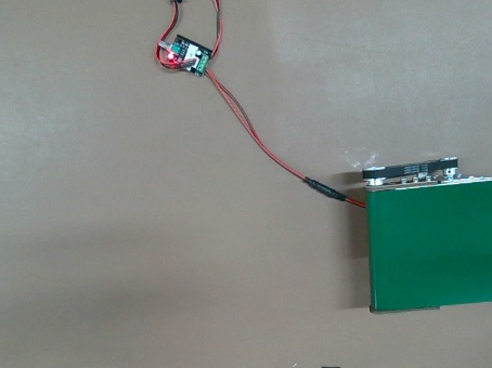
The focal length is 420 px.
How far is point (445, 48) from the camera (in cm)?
52.2
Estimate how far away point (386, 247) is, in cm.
50.0
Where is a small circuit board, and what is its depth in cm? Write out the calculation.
Location: (186, 52)
Endpoints: (170, 45), (206, 63)
Size in the image = sqrt((206 - 170)^2 + (63 - 45)^2) = 40 px
True size: about 5.0 cm
Distance from the camera = focal length * true size / size in the image = 420 * 5.0 / 40 = 52.5 cm
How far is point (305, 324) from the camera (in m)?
0.594
